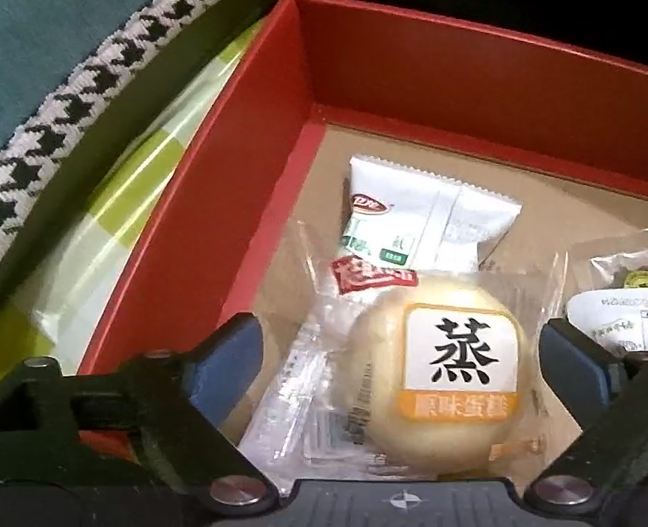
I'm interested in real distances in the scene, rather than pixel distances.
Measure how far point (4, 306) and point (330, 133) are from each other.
They're about 174 mm apart.
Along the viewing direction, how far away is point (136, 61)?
Its depth is about 211 mm.
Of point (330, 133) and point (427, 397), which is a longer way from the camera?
Point (330, 133) is farther.
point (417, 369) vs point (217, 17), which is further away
Point (217, 17).
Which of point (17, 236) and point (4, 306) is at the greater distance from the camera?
Point (4, 306), I'd say.
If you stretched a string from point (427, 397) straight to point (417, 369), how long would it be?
Just about 7 mm.
